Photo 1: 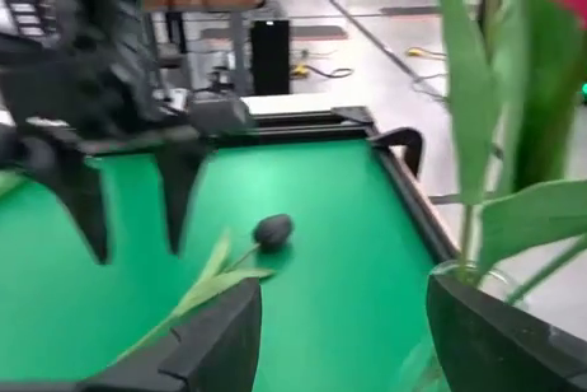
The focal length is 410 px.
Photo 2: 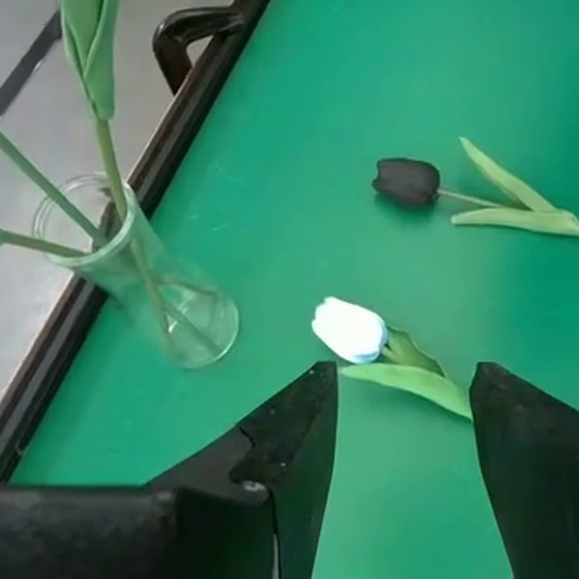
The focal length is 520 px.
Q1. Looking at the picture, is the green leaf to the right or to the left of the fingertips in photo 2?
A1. right

